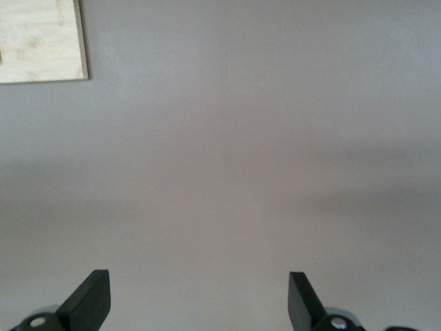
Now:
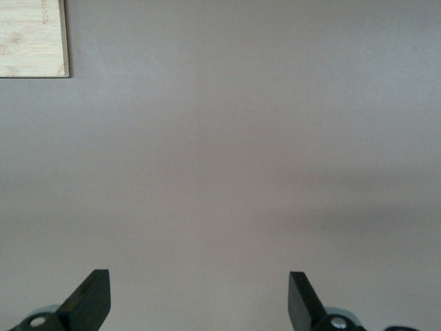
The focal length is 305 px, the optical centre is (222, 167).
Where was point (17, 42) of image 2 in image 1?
[35, 46]
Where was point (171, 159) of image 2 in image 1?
[195, 160]
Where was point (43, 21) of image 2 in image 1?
[59, 22]
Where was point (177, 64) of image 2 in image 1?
[197, 59]
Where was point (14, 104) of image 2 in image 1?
[36, 108]
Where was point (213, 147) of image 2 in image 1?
[238, 146]
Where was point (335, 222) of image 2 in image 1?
[370, 221]
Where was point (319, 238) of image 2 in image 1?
[352, 238]
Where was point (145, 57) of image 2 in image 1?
[163, 54]
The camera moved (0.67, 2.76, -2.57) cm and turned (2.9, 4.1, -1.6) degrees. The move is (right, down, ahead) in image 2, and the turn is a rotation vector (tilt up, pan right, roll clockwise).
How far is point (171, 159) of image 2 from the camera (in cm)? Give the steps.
Same point in image 1: (195, 160)
Lens distortion: small
Corrected for the turn = (195, 160) rotated by (-2.9, -4.1, 1.6) degrees = (173, 174)
Parallax in y = 174 − 159 = 15 px
Pixels from centre = 174 − 167 = 7 px
Depth = (focal length × move down − pixels from centre × move ahead) ÷ parallax = (305 × 2.76 − 7 × (-2.57)) ÷ 15 = (841.8 − (-17.99)) ÷ 15 = 859.79 ÷ 15 = 57.3 cm
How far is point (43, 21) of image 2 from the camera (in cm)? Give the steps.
Same point in image 1: (59, 22)
Lens distortion: small
Corrected for the turn = (59, 22) rotated by (-2.9, -4.1, 1.6) degrees = (38, 30)
Parallax in y = 30 − 21 = 9 px, too small to triangulate
Depth ≈ 53.2 cm
